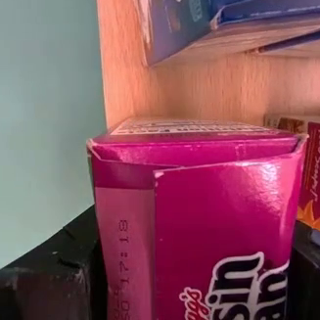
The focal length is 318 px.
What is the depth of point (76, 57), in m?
0.238
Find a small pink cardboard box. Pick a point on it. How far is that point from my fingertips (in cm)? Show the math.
Where the fingertips would meet: at (185, 208), depth ~ 10.9 cm
Small pink cardboard box: at (201, 226), depth ~ 5.9 cm
Forward = object depth - fingertip depth = 5.9 - 10.9 = -5.0 cm
Right of the fingertips ~ -0.2 cm
Down from the fingertips ~ -0.5 cm
Straight-line distance = sqrt(forward**2 + right**2 + down**2) = sqrt((-5.0)**2 + (-0.2)**2 + (-0.5)**2) = 5.0 cm
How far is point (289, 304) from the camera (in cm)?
6.8
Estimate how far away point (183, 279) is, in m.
0.062
